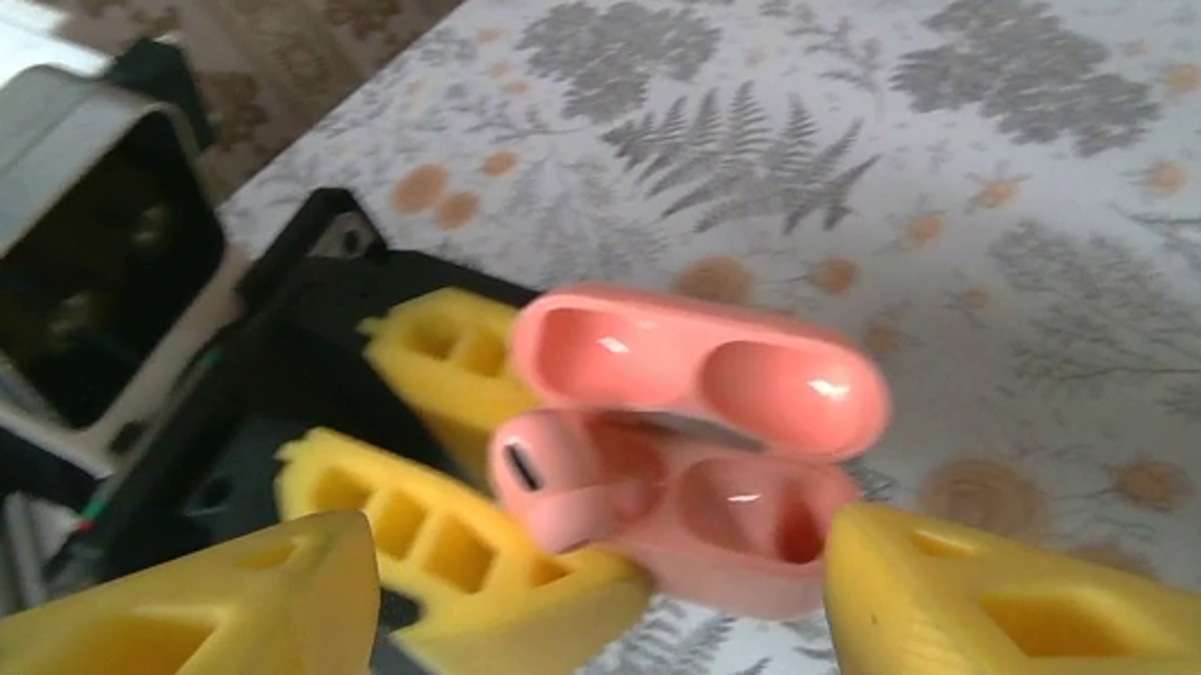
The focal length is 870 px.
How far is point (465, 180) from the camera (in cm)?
52.4
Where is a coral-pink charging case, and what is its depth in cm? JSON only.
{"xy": [724, 518], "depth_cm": 13.9}
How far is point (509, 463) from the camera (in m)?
0.13
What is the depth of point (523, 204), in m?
0.49
